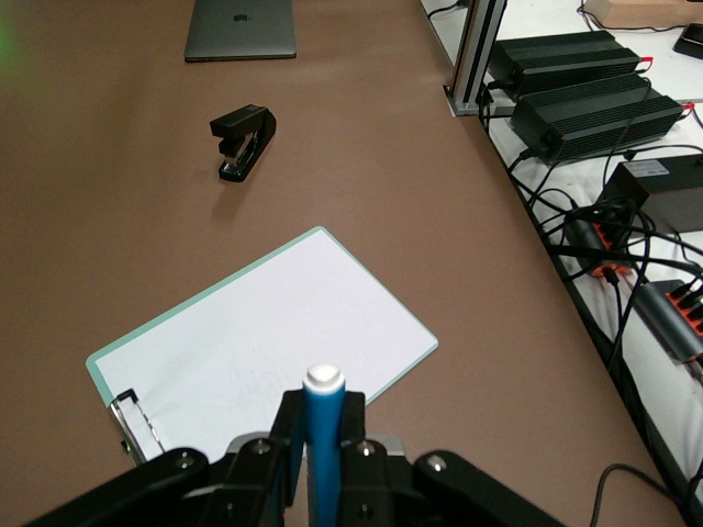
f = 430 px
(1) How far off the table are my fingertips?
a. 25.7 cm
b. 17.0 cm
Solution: a.
